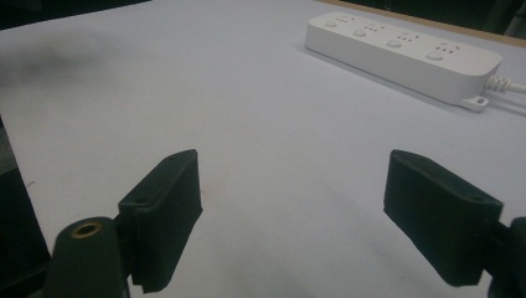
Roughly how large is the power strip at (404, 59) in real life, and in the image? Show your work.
Real size: about 19.1 cm
Opposite edges: (306, 34), (486, 81)
Apparent size = sqrt((486 - 306)^2 + (81 - 34)^2) = 186 px
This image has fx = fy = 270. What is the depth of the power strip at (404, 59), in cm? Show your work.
Depth = focal length * real size / apparent size = 270 * 19.1 / 186 = 27.7 cm
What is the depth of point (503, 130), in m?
0.22
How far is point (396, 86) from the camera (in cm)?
27.6
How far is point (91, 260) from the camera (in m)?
0.05
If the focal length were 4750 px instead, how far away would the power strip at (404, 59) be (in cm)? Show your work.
Depth = focal length * real size / apparent size = 4750 * 19.1 / 186 = 487.8 cm
